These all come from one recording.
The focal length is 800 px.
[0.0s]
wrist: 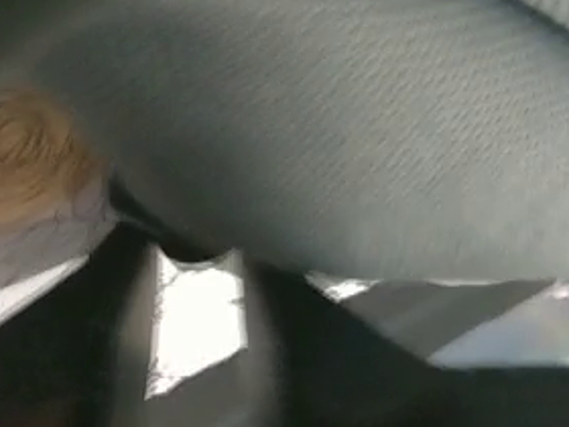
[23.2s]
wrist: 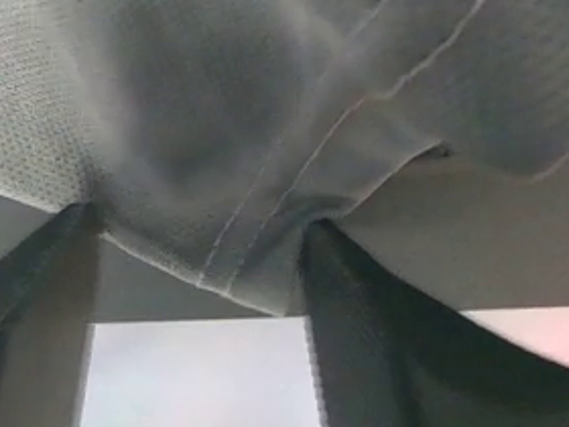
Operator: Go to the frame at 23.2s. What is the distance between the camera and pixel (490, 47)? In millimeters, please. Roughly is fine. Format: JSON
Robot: {"value_mm": 100}
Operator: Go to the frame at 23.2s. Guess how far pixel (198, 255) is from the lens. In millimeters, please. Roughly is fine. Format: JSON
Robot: {"value_mm": 154}
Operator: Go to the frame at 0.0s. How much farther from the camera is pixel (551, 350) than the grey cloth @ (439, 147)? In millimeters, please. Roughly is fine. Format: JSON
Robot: {"value_mm": 551}
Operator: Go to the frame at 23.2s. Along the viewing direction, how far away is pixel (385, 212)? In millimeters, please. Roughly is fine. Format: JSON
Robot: {"value_mm": 153}
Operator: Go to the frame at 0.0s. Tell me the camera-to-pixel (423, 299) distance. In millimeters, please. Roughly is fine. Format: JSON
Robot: {"value_mm": 324}
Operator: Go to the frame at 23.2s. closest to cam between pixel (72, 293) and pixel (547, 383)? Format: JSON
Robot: {"value": "pixel (547, 383)"}
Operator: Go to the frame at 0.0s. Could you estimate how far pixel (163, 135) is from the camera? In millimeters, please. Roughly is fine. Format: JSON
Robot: {"value_mm": 86}
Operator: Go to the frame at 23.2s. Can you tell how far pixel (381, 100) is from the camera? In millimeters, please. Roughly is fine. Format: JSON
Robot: {"value_mm": 113}
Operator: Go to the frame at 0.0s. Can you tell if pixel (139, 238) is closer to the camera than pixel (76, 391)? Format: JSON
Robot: {"value": false}
